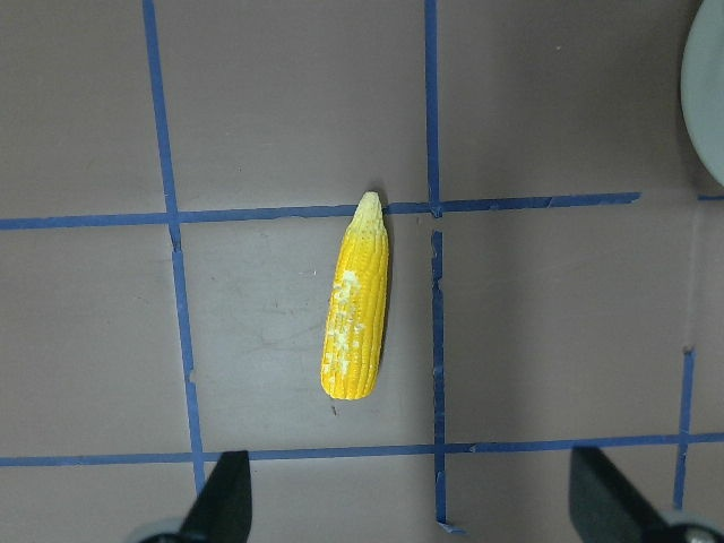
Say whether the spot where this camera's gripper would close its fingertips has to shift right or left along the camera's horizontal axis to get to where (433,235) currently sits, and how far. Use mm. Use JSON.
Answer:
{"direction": "right", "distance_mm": 50}

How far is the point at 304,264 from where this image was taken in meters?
0.484

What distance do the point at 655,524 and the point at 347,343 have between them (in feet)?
1.145

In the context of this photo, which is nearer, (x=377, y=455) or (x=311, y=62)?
(x=311, y=62)

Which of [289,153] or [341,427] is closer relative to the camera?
[289,153]

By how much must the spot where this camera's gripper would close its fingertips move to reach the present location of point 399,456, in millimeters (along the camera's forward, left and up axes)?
(361, -22, -124)

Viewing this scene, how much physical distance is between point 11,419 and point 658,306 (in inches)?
24.94

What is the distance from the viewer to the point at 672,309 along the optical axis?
0.490m

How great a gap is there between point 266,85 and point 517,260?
0.273 m

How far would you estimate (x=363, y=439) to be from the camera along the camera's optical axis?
51.8cm

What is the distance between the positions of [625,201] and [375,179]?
226mm

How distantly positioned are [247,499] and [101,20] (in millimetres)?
451

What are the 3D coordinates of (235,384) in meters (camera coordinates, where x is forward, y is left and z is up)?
(0.507, 0.125, -0.107)

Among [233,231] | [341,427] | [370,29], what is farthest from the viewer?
[341,427]

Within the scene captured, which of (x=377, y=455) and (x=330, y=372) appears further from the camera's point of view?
(x=377, y=455)

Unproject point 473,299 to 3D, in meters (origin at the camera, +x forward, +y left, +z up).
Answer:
(0.490, -0.101, -0.024)

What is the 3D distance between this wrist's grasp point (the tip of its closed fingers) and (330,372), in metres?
0.303

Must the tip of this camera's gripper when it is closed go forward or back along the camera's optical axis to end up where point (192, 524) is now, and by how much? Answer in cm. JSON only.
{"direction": "back", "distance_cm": 4.8}

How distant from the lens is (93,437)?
1.702 ft

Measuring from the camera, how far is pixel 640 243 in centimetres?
47.8

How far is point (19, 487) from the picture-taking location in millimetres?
530

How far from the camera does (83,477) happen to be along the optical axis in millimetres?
528

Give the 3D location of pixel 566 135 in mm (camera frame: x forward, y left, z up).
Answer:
(460, -176, 121)

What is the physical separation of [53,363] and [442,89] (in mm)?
444

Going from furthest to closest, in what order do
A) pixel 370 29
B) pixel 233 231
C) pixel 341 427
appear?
pixel 341 427 > pixel 233 231 > pixel 370 29

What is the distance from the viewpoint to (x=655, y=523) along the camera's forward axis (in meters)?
0.109

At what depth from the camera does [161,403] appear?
511mm
